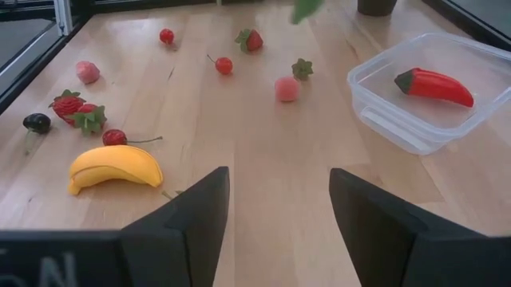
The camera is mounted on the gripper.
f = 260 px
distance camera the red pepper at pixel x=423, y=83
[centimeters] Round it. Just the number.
30
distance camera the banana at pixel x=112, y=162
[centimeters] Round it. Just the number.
24
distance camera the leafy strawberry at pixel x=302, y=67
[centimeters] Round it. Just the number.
35
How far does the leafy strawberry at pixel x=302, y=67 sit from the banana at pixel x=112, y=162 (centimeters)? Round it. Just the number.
26
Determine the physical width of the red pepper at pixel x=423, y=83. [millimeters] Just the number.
29
